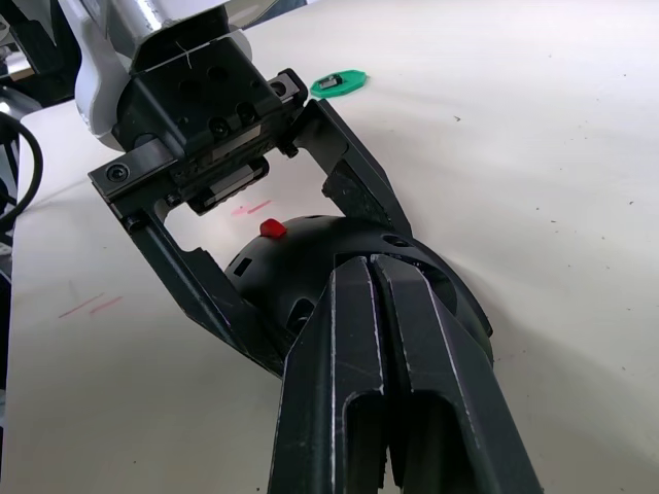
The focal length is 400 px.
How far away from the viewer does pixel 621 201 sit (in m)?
0.16

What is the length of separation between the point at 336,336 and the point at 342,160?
10.1 centimetres

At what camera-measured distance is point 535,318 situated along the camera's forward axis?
0.418 ft

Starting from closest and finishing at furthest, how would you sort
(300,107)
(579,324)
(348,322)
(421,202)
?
(348,322), (579,324), (300,107), (421,202)

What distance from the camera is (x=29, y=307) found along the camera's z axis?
0.683 ft

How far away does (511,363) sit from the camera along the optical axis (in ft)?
0.39

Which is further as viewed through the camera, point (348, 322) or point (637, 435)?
point (637, 435)

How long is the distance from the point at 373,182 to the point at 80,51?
0.357 feet

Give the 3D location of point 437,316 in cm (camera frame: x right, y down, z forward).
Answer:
(1.8, 1.2, 6.7)

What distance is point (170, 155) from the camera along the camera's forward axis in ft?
0.42

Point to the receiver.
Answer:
(331, 80)

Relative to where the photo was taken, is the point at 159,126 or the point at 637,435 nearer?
the point at 637,435

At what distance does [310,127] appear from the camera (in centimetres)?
16.2

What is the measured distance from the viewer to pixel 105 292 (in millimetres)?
198

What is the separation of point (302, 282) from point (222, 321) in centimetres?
2.6

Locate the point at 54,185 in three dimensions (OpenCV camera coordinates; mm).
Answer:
(-223, -48, 329)

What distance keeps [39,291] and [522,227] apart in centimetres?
24.0

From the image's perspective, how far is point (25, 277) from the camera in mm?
232
